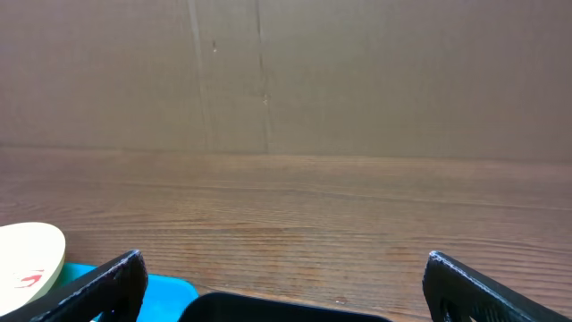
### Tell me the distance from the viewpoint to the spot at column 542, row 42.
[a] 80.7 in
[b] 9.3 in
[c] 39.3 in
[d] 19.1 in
d

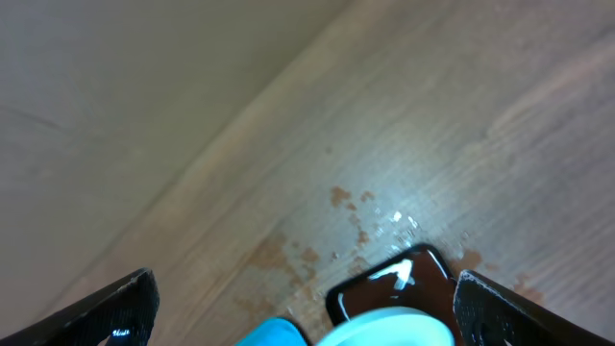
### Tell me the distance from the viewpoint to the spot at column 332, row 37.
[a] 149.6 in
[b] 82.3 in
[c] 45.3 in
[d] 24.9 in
d

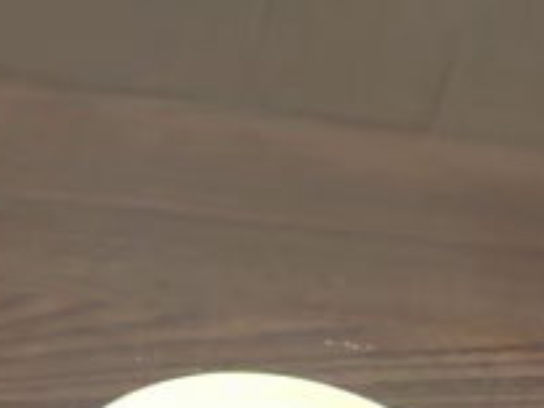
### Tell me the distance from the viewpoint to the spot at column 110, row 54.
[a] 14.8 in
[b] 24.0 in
b

